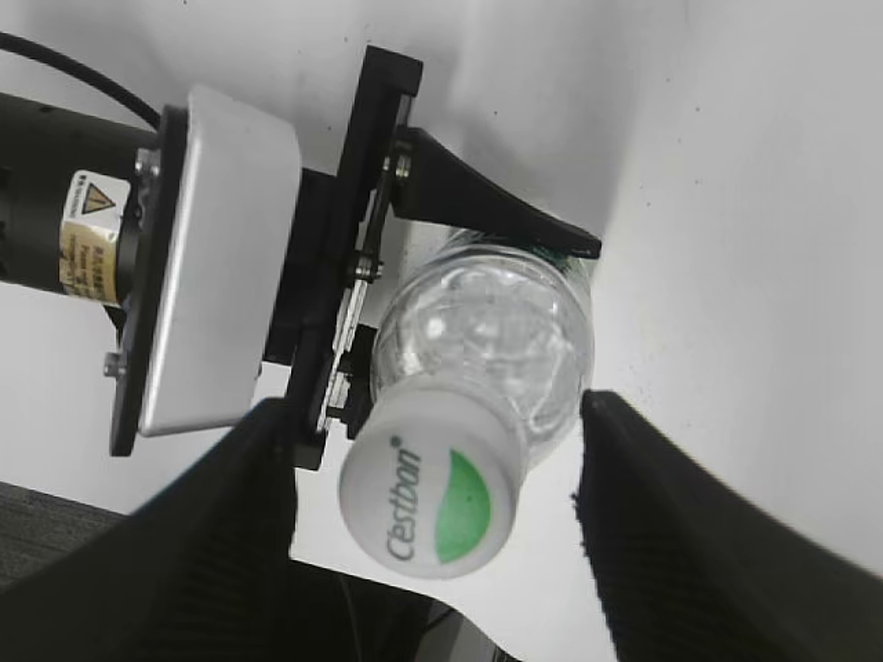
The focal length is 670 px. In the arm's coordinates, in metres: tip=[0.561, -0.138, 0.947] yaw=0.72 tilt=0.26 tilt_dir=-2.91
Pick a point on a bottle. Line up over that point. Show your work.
Bottle: pixel (490, 338)
Where the gripper would land: (437, 447)
Gap right in the picture: about 0.004 m
Gap up in the picture: about 0.006 m
Picture right, in the arm's axes = (cos(yaw), sin(yaw)) = (cos(0.72), sin(0.72)) = (0.752, 0.659)
Picture up, in the arm's axes = (-sin(yaw), cos(yaw)) = (-0.659, 0.752)
Move = gap right * picture right + gap up * picture up = 0.004 * (0.752, 0.659) + 0.006 * (-0.659, 0.752) = (-0.001, 0.007) m
Goal = tip + move = (0.561, -0.138) + (-0.001, 0.007) = (0.560, -0.131) m
Distance to move = sqrt((-0.001)^2 + 0.007^2) = 0.007 m
Lined up before the move (within 0.02 m)? 0.007 < 0.02, so yes
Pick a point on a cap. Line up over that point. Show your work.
Cap: pixel (429, 494)
Where the gripper would land: (437, 447)
Gap right in the picture: about 0.001 m
Gap up in the picture: about -0.003 m
Picture right, in the arm's axes = (cos(yaw), sin(yaw)) = (cos(0.72), sin(0.72)) = (0.752, 0.659)
Picture up, in the arm's axes = (-sin(yaw), cos(yaw)) = (-0.659, 0.752)
Move = gap right * picture right + gap up * picture up = 0.001 * (0.752, 0.659) + (-0.003) * (-0.659, 0.752) = (0.003, -0.002) m
Goal = tip + move = (0.561, -0.138) + (0.003, -0.002) = (0.564, -0.140) m
Distance to move = sqrt(0.003^2 + (-0.002)^2) = 0.004 m
Lined up before the move (within 0.02 m)? 0.004 < 0.02, so yes
